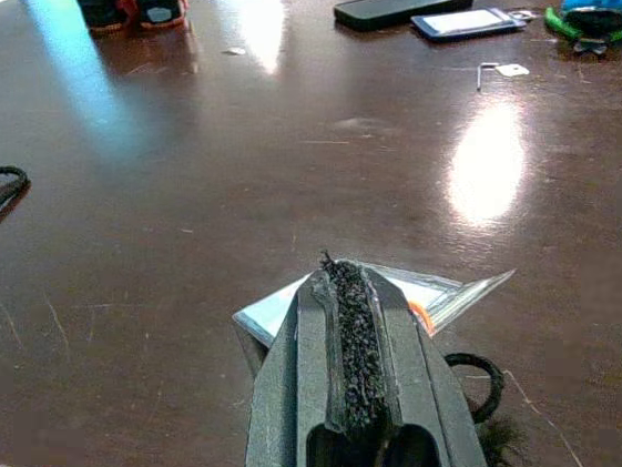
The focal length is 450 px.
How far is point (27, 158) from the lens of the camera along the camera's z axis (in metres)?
0.329

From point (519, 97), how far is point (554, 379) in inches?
9.75

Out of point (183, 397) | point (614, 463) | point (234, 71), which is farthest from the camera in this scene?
point (234, 71)

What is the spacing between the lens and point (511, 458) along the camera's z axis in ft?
0.460

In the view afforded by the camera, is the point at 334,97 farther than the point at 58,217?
Yes

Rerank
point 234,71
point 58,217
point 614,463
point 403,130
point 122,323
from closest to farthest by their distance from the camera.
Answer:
point 614,463 < point 122,323 < point 58,217 < point 403,130 < point 234,71

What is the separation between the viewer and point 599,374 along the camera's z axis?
0.160 m

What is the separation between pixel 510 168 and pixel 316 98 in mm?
172

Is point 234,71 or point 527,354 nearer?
point 527,354

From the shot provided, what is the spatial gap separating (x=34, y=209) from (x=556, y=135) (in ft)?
1.084

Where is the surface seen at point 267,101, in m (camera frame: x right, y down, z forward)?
(-0.036, -0.110, 0.376)

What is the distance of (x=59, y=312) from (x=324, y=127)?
8.30 inches

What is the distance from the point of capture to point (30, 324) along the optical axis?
20.1 cm

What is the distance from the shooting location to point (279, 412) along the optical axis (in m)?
0.069

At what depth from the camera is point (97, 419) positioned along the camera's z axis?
16.1 cm

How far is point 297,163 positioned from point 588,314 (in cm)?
17.9

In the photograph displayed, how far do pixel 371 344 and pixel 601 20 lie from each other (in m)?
0.470

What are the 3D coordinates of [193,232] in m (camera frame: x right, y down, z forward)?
(-0.064, -0.001, 0.244)

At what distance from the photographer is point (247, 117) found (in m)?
0.356

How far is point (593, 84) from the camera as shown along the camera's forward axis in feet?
1.135

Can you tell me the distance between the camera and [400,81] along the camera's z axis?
385 millimetres

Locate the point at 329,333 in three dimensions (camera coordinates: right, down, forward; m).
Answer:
(0.003, 0.018, 0.082)

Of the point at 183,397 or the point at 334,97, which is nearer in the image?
the point at 183,397
